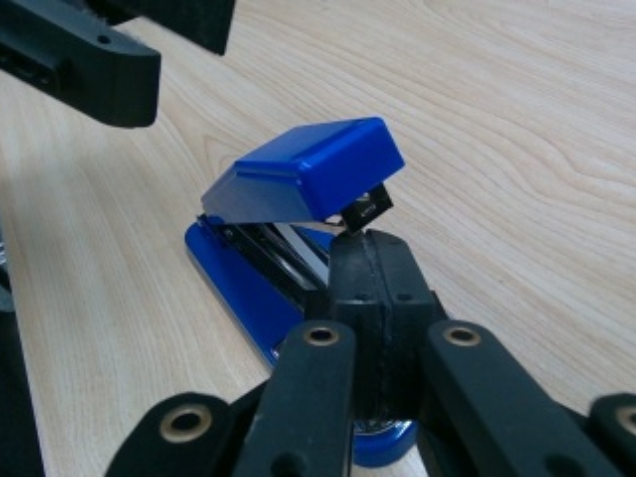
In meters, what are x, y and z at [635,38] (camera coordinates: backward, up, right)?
(-0.275, 0.131, 0.207)

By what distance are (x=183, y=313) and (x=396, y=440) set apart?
0.105 metres

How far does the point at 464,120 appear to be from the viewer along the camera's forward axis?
246mm

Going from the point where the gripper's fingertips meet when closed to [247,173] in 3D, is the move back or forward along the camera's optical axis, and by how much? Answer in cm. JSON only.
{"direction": "back", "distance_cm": 1.9}

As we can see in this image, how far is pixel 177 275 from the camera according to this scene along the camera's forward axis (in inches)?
7.92

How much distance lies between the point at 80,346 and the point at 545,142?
0.241 meters

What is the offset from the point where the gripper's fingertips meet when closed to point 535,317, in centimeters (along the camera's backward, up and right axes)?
(-4.4, -2.2, 6.9)

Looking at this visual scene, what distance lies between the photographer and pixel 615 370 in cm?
13.8

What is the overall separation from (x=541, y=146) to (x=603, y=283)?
0.289 ft

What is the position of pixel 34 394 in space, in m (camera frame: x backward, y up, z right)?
(-0.171, -0.061, -0.111)

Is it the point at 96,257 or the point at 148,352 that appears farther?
the point at 96,257

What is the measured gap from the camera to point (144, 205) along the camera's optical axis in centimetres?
24.1

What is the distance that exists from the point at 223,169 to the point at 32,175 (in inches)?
5.27

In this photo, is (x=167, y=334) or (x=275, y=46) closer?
(x=167, y=334)

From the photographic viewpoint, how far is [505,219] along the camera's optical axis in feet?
0.624

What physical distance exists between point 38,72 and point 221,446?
0.311ft

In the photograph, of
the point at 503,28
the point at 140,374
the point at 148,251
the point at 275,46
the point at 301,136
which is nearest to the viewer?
the point at 301,136

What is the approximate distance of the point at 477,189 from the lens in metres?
0.206

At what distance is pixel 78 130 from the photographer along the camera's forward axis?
31.3 cm

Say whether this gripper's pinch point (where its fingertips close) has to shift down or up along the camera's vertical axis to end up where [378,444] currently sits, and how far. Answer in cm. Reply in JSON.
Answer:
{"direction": "down", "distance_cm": 5.3}

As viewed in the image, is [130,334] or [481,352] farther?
[130,334]

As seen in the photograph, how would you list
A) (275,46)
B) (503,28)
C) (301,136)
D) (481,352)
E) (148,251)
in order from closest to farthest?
(481,352)
(301,136)
(148,251)
(503,28)
(275,46)

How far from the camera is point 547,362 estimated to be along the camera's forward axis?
5.67 inches

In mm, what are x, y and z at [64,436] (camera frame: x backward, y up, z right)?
(-156, -71, -91)

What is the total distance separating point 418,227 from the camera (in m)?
0.195

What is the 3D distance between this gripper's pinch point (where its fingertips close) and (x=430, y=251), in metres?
0.082

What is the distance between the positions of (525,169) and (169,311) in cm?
18.0
